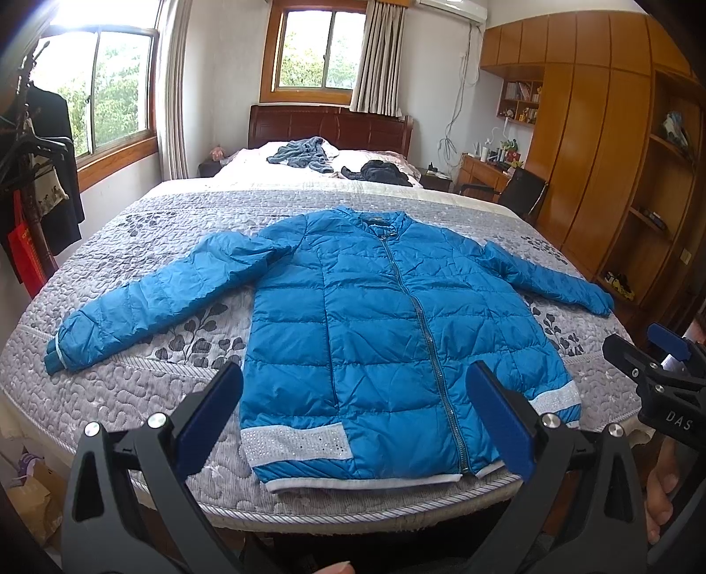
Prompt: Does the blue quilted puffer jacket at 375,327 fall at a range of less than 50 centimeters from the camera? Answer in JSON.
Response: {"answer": true}

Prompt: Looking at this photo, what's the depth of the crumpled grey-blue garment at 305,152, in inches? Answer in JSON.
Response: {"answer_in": 93.5}

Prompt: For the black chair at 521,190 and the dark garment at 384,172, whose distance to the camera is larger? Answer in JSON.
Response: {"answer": "black chair"}

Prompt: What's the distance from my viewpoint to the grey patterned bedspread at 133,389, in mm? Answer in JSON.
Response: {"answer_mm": 240}

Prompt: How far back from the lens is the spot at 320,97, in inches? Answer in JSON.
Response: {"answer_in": 100.4}

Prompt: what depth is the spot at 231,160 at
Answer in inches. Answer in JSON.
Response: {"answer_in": 93.6}

